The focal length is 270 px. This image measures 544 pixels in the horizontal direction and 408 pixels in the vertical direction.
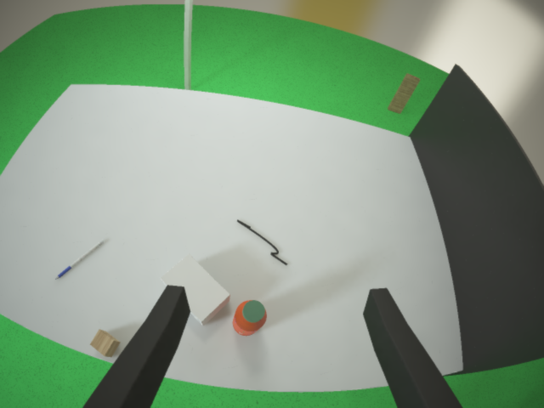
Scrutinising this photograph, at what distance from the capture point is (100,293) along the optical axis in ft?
1.36

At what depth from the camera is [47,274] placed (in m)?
0.40

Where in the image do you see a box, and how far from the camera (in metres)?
(197,288), 0.416 metres

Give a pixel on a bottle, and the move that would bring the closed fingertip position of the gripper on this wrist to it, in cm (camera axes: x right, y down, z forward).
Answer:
[249, 317], offset (-3.2, 10.5, 21.8)

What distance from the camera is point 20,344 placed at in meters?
0.79

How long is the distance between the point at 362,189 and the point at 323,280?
28.4 centimetres

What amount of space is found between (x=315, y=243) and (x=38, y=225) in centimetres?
64.0

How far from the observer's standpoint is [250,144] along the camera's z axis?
27.27 inches

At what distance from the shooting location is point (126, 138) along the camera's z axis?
63.2 centimetres

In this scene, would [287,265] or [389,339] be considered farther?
[287,265]

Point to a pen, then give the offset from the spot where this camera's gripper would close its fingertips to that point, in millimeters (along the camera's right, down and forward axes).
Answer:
[80,259], offset (-386, 65, 315)

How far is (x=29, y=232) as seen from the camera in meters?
0.43

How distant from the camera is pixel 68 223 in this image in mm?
472

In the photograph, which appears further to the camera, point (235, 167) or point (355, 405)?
point (355, 405)

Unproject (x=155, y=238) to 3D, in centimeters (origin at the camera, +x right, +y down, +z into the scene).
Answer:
(-23.5, 6.9, 50.2)

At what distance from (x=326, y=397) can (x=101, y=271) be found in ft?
3.66

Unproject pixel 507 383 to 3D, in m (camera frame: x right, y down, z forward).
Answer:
(1.681, 1.281, 1.057)

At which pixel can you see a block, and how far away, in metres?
(104,343), 0.342 metres

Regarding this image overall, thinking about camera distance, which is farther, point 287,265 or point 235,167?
point 235,167

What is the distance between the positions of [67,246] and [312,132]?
0.71 m

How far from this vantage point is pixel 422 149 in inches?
31.11
